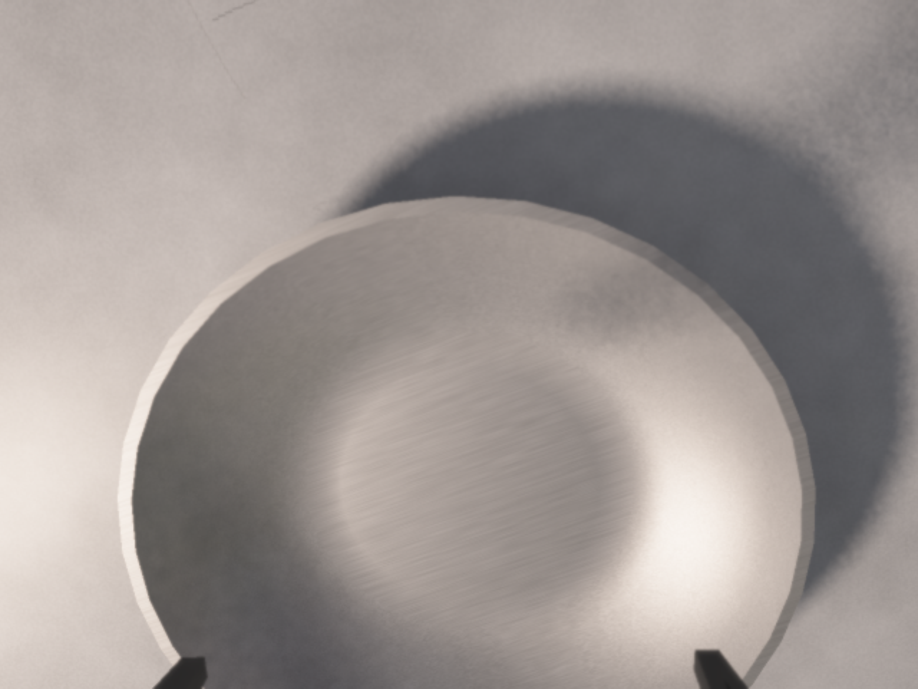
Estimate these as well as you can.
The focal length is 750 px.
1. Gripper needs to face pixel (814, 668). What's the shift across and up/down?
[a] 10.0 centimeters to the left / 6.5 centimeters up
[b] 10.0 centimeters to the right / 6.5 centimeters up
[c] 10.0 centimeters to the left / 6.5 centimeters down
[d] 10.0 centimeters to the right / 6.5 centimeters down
d
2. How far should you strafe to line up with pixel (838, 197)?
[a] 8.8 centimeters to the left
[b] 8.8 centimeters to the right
b
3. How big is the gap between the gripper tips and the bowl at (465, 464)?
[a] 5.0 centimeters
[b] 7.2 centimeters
b
